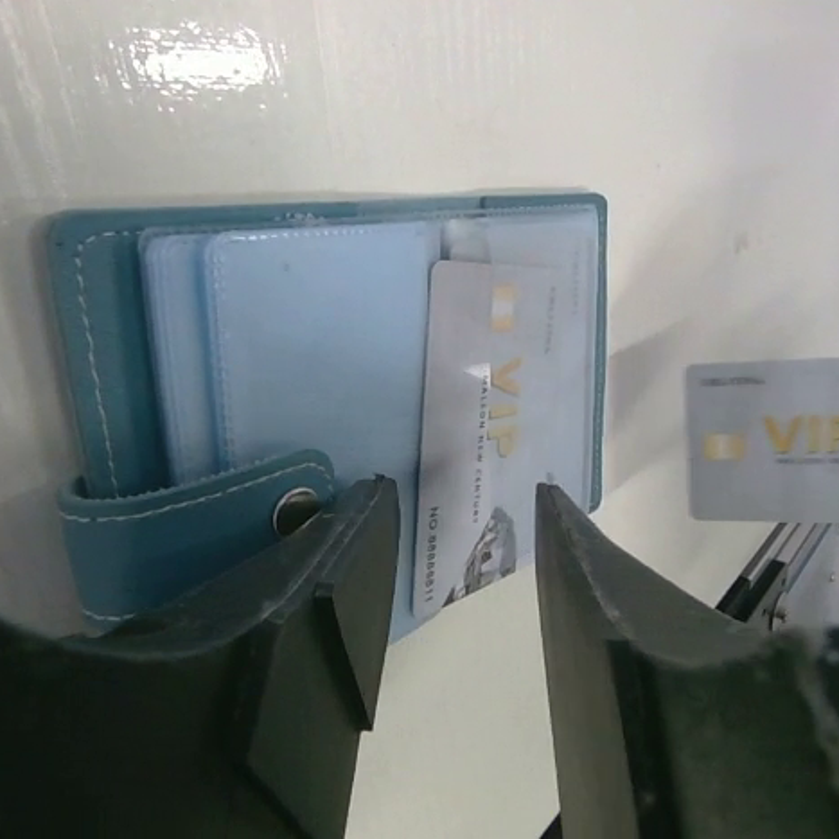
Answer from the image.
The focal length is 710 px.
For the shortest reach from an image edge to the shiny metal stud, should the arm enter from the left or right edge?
left

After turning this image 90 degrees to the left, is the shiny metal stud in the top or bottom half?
bottom

